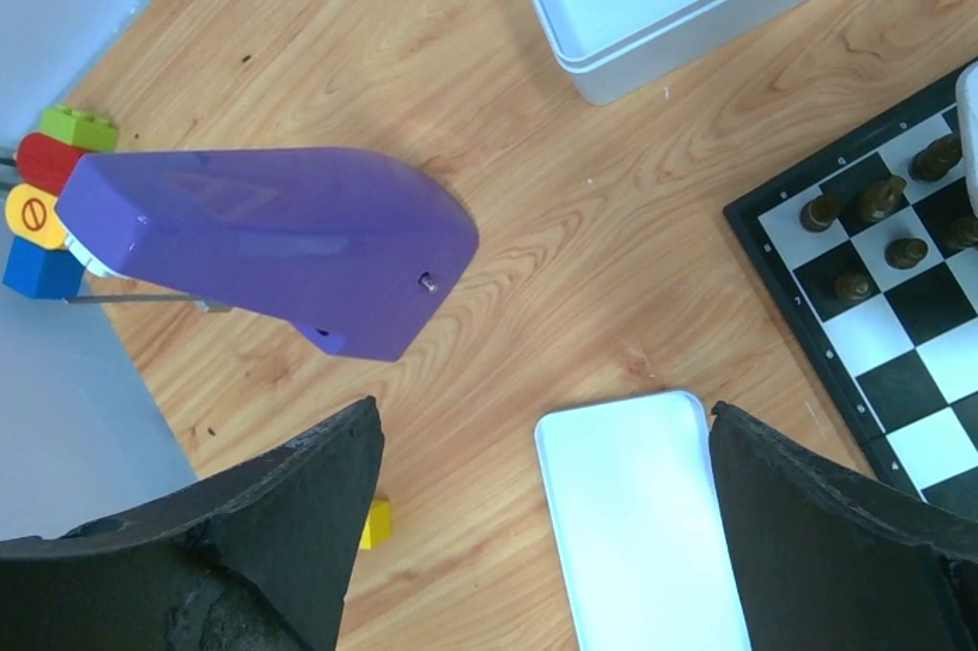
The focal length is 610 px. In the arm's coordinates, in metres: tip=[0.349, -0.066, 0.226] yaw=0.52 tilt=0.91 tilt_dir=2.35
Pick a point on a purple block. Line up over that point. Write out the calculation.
Purple block: pixel (268, 239)
Going straight down, the gripper lands at: (660, 367)
Offset right in the picture ≈ -0.138 m
Offset up in the picture ≈ 0.056 m
Picture right, in the arm's axes = (cos(yaw), sin(yaw)) = (cos(0.52), sin(0.52)) = (0.868, 0.497)
Picture up, in the arm's axes = (-sin(yaw), cos(yaw)) = (-0.497, 0.868)
Move = offset right × picture right + offset up × picture up = -0.138 × (0.868, 0.497) + 0.056 × (-0.497, 0.868) = (-0.148, -0.020) m
New position = tip + move = (0.349, -0.066) + (-0.148, -0.020) = (0.201, -0.086) m
Length of the move = √((-0.148)² + (-0.020)²) = 0.149 m
Already lined up (within 0.02 m)? 0.149 ≥ 0.02, so no
